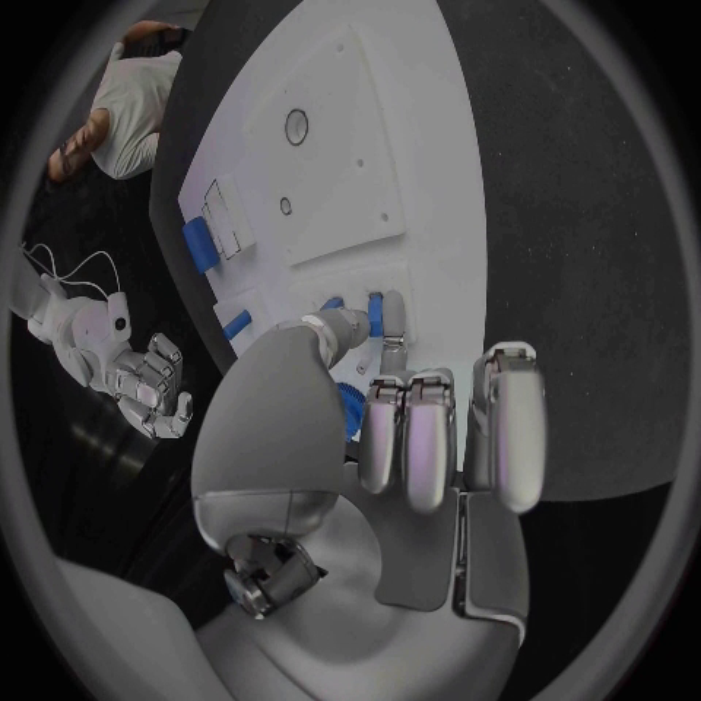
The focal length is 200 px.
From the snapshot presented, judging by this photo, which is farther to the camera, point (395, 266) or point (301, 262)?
point (301, 262)

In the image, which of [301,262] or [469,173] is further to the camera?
[301,262]

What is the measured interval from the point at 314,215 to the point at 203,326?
482mm

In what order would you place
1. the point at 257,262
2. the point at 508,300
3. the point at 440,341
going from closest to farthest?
the point at 508,300, the point at 440,341, the point at 257,262

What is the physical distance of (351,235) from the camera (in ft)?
0.399

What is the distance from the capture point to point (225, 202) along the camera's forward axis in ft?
0.476

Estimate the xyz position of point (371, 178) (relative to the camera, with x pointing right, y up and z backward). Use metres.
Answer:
(0.010, 0.081, -0.097)

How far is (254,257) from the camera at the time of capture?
19.1 centimetres

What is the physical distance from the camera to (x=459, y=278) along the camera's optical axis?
0.110 metres

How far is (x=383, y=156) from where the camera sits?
0.089 meters

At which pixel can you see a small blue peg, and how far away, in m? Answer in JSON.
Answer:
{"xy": [374, 313], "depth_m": 0.128}

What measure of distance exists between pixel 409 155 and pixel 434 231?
38mm

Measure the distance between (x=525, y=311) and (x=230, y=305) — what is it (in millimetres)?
329

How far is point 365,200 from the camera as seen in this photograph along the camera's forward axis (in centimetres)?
10.6

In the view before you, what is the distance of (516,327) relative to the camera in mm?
107

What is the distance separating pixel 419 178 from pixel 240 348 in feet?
1.049

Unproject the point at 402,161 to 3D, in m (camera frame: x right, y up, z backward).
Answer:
(0.027, 0.087, -0.090)

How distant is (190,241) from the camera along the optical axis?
190 millimetres
